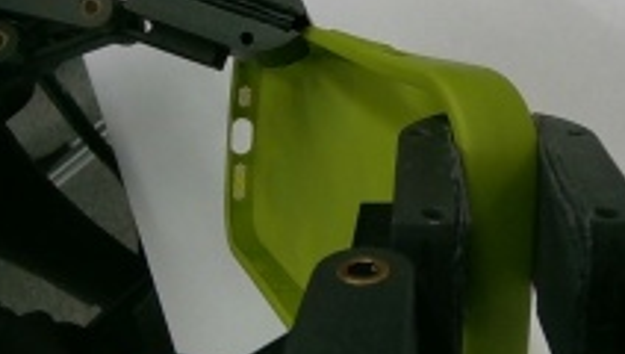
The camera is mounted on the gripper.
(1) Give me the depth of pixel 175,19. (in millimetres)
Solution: 153 mm
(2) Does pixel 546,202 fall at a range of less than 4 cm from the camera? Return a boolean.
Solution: false
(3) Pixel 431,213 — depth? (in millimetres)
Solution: 76 mm
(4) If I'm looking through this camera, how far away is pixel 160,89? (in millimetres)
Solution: 384 mm
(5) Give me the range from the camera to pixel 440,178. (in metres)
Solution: 0.082 m
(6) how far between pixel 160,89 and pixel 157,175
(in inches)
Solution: 2.3 in
